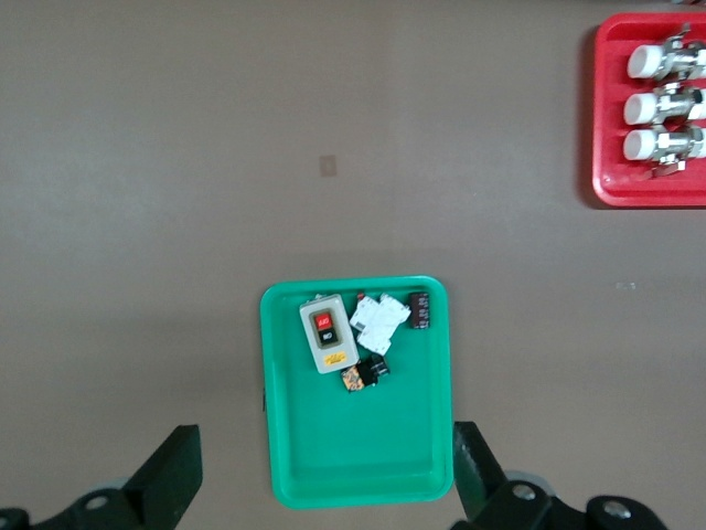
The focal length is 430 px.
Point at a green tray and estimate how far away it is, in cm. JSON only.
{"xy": [371, 446], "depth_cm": 63.9}
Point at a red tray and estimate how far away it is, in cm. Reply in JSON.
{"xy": [621, 184], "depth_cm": 62.4}
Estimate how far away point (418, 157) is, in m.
0.616
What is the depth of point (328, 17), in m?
0.599
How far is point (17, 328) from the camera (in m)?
0.620
